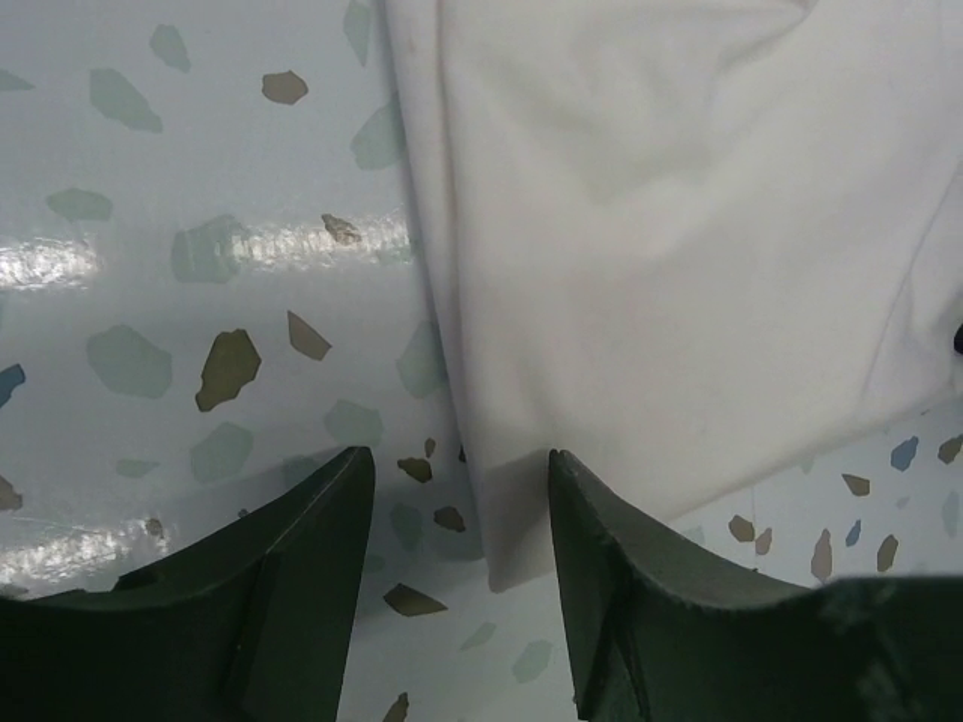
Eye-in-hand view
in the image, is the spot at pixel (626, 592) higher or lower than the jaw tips Lower.
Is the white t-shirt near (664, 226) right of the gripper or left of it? Right.
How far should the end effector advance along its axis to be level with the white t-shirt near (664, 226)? 6.4 centimetres.
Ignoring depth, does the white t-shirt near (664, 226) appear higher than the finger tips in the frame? Yes.
